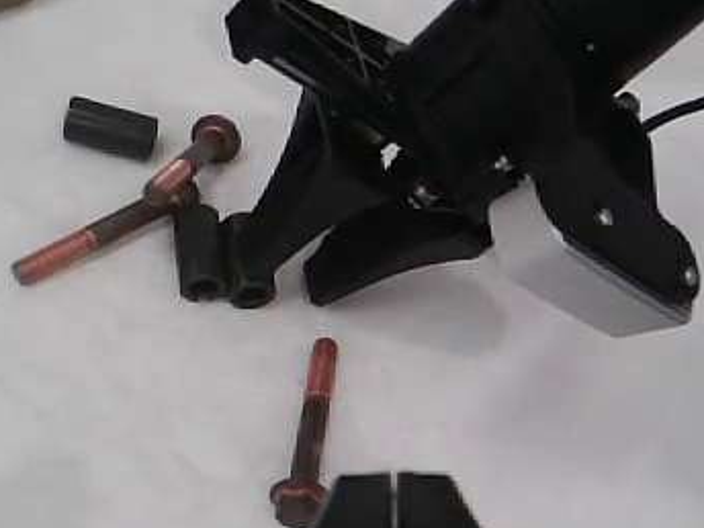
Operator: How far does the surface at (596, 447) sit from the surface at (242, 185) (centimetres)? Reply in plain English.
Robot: Just about 18.3 cm.
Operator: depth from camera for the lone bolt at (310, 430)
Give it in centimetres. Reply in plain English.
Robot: Approximately 36.2 cm.
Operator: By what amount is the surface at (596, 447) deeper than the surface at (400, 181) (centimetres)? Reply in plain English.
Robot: About 6.0 cm.
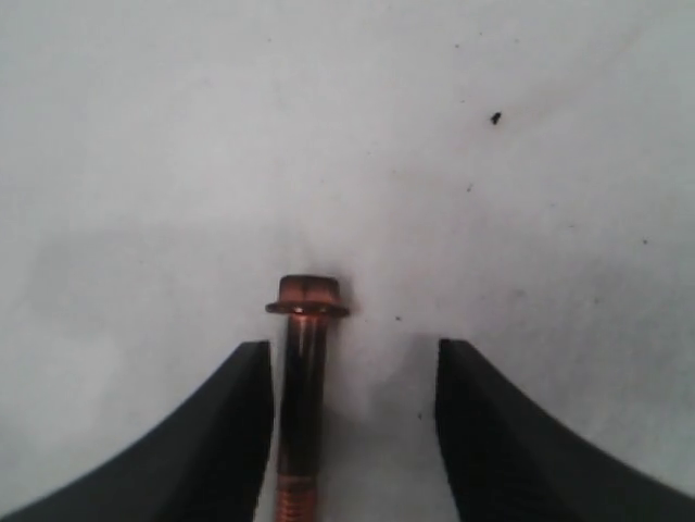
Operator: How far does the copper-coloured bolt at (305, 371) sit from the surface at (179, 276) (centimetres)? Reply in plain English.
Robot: Just about 5.4 cm.
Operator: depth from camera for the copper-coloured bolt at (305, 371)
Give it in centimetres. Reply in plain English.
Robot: Approximately 13.0 cm.
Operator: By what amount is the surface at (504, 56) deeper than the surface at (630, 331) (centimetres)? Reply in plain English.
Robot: About 2.5 cm.
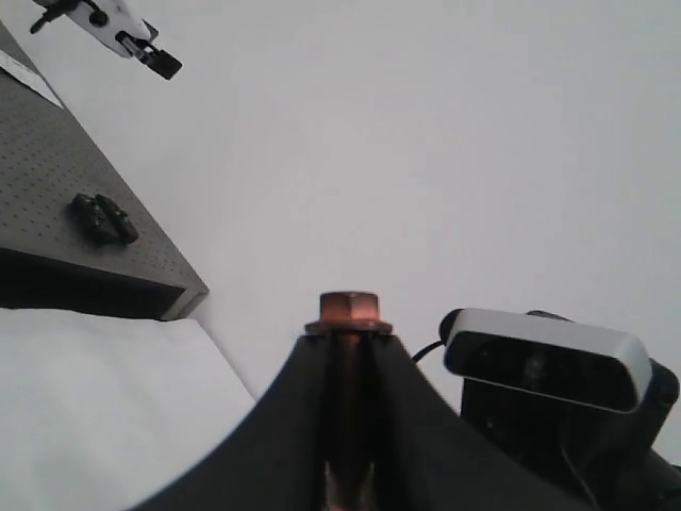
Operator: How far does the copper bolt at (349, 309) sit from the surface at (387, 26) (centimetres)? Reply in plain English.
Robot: Just about 91.4 cm.
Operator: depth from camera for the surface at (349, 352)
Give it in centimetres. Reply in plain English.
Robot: Approximately 10.8 cm.
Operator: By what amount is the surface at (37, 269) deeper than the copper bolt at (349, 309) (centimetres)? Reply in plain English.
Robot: About 54.7 cm.
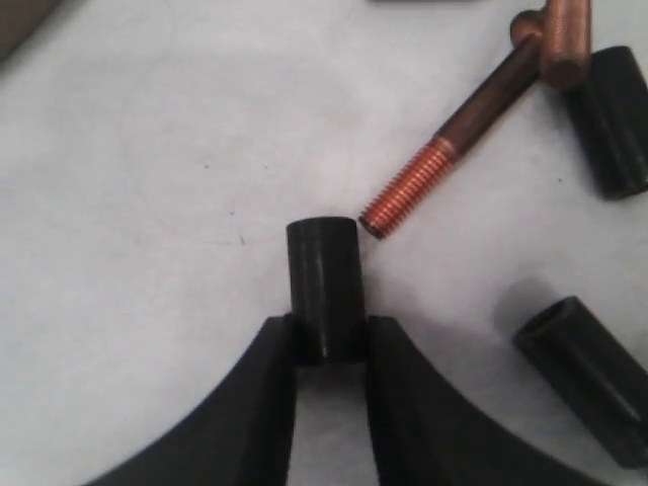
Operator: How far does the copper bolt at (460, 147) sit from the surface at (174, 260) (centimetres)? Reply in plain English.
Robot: Just about 8.1 cm.
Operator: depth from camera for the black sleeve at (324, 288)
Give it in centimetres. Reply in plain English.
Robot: Approximately 11.2 cm.
